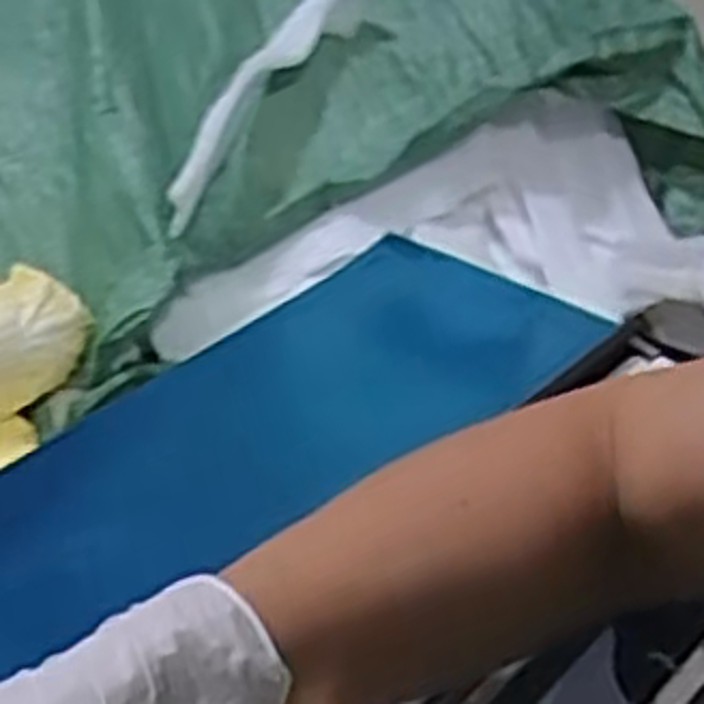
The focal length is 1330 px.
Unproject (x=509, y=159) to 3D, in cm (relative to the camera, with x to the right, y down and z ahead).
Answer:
(12.3, -15.0, 103.8)

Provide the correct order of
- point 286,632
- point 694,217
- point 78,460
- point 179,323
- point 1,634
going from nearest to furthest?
1. point 286,632
2. point 1,634
3. point 78,460
4. point 179,323
5. point 694,217

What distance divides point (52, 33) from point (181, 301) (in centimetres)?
21.7

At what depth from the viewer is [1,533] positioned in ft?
1.99

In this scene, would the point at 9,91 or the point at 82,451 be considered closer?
the point at 82,451

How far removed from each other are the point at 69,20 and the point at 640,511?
65.1 cm

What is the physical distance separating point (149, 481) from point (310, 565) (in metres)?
0.27

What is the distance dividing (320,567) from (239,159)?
625 millimetres

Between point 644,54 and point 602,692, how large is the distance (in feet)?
1.78

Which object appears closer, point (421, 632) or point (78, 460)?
point (421, 632)

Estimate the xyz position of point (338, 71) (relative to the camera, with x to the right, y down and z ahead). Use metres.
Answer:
(-0.010, -0.211, 0.988)

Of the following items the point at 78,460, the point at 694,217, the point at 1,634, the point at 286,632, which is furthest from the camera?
the point at 694,217

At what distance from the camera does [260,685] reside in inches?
13.66

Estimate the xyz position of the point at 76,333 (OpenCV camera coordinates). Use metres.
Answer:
(-0.184, -0.012, 0.874)

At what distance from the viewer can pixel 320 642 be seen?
0.37 meters

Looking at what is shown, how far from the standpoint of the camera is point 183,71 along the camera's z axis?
0.97 m

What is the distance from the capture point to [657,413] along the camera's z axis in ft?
1.37

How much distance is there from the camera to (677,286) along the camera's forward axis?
1.03 meters

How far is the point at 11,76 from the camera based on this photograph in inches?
38.11

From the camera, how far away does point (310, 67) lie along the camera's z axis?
3.221 ft

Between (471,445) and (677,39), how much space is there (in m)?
0.64

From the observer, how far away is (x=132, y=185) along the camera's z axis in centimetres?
92.1
